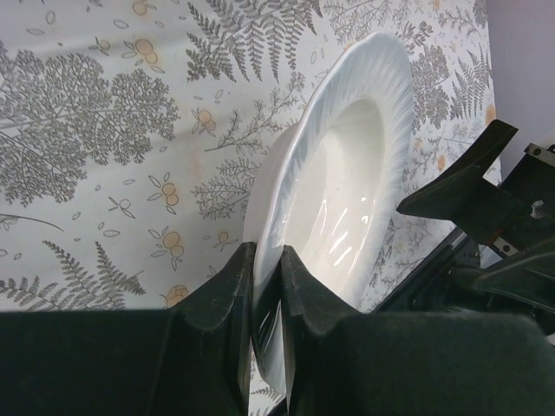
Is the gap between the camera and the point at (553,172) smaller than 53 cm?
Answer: yes
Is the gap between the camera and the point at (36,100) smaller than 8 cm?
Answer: no
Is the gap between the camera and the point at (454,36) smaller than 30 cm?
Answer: no
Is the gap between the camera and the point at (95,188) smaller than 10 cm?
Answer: no
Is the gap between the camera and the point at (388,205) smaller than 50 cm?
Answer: yes
